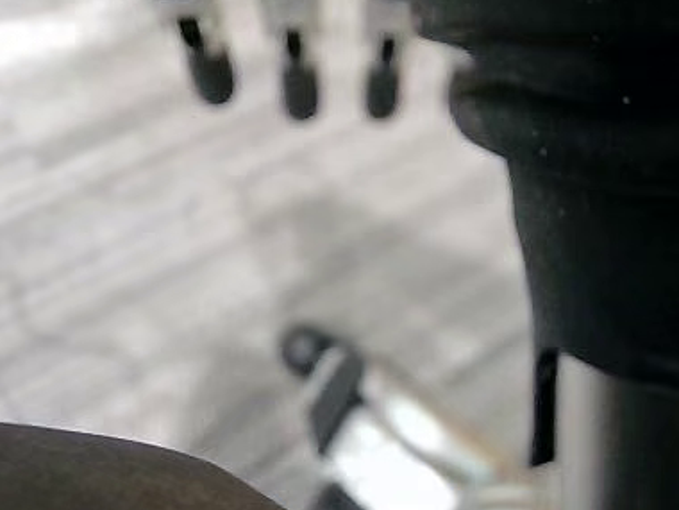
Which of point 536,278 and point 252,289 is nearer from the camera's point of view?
point 536,278

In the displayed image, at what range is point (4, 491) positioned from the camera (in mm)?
85

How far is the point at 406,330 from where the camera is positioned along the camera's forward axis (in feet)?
2.030

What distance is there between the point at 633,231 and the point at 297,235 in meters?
0.567

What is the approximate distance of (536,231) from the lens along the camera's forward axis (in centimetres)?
7.1

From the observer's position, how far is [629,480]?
2.97 inches

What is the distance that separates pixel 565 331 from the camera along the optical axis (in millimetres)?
73

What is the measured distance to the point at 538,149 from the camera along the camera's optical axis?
63mm

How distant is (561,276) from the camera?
0.070m

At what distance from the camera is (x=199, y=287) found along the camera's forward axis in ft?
1.958

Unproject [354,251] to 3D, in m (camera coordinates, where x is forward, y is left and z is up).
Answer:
(0.627, -0.019, 0.004)

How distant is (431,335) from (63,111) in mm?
496

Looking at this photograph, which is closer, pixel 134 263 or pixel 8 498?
pixel 8 498

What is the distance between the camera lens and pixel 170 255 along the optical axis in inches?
23.53

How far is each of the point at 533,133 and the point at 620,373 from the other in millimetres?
33

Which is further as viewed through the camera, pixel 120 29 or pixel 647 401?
pixel 120 29

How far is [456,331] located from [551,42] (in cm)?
58.8

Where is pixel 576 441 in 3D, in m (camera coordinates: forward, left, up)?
(0.077, -0.033, -0.026)

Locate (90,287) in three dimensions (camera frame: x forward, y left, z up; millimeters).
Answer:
(578, 270, -35)

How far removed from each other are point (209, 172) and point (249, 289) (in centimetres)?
14.3

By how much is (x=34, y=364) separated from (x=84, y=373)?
52 mm
